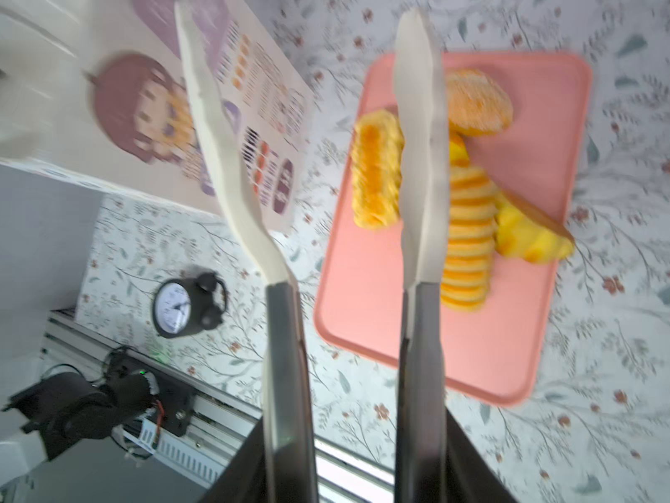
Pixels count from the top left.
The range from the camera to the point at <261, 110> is 34 cm.
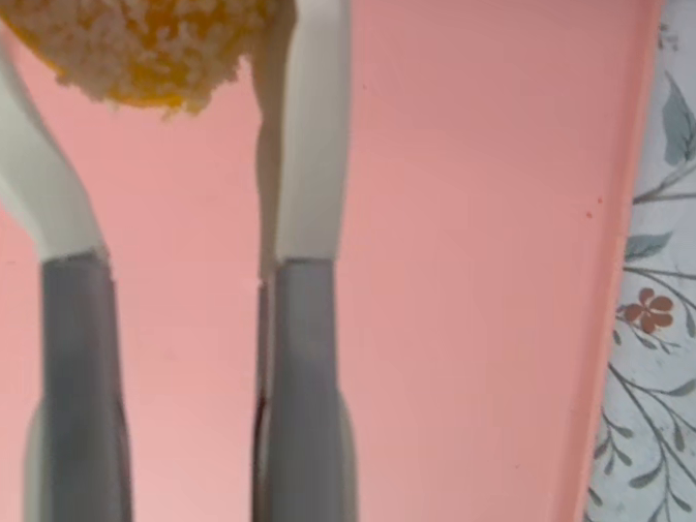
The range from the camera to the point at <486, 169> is 29 cm.
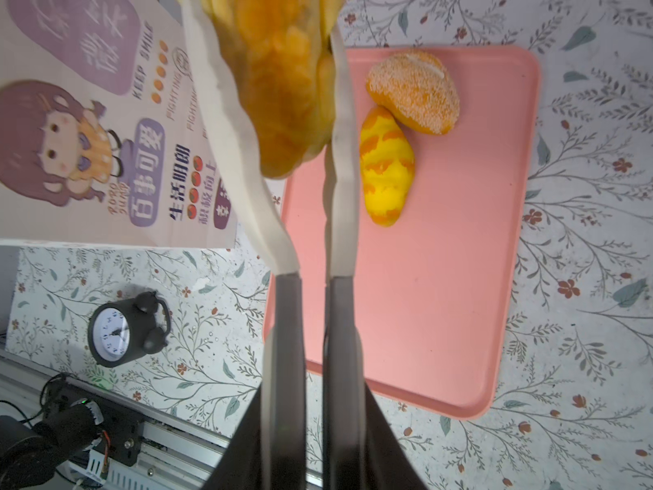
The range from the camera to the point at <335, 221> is 8 cm.
